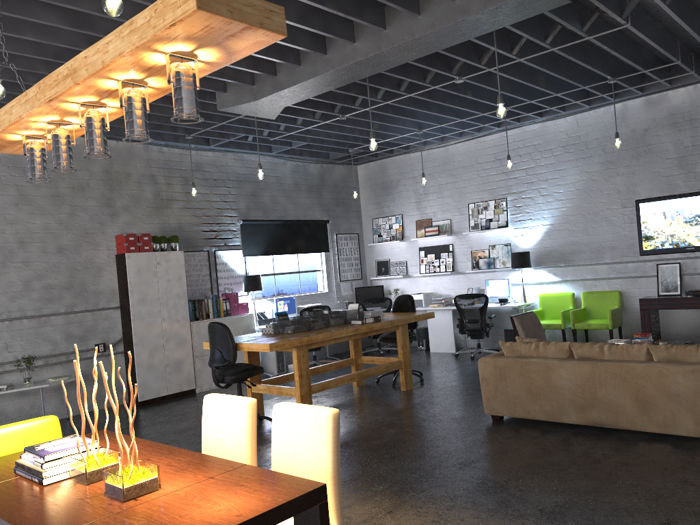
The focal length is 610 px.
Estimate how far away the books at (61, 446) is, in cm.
276.2
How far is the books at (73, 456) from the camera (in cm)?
276.2
